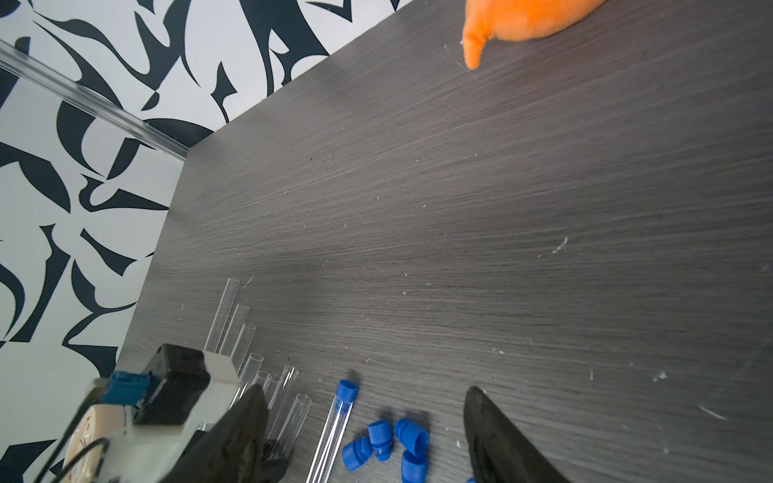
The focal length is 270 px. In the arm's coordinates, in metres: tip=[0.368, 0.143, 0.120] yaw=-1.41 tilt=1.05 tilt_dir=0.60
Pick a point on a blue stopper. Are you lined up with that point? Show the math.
Blue stopper: at (355, 453)
Where the gripper would land, going straight down: (475, 391)
Offset right in the image ~ -0.087 m
Offset up in the image ~ -0.039 m
Image right, in the arm's axes = (cos(yaw), sin(yaw)) = (cos(-1.41), sin(-1.41)) = (0.160, -0.987)
Image up, in the arm's axes = (-sin(yaw), cos(yaw)) = (0.987, 0.160)
Move = offset right * image right + offset up * image up = -0.087 * (0.160, -0.987) + (-0.039) * (0.987, 0.160) = (-0.052, 0.080) m
Target = tip + move = (0.368, 0.143) + (-0.052, 0.080) = (0.316, 0.223) m
Length of the move = sqrt((-0.052)**2 + 0.080**2) = 0.095 m
Lined up (within 0.02 m)? 0.095 >= 0.02, so no
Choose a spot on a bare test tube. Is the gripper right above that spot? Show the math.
Bare test tube: at (232, 285)
Where the gripper would land, going straight down: (475, 391)
Offset right in the image ~ -0.328 m
Offset up in the image ~ 0.119 m
Image right, in the arm's axes = (cos(yaw), sin(yaw)) = (cos(-1.41), sin(-1.41)) = (0.160, -0.987)
Image up, in the arm's axes = (-sin(yaw), cos(yaw)) = (0.987, 0.160)
Move = offset right * image right + offset up * image up = -0.328 * (0.160, -0.987) + 0.119 * (0.987, 0.160) = (0.065, 0.343) m
Target = tip + move = (0.368, 0.143) + (0.065, 0.343) = (0.433, 0.486) m
Length of the move = sqrt(0.065**2 + 0.343**2) = 0.349 m
Lined up (within 0.02 m)? 0.349 >= 0.02, so no
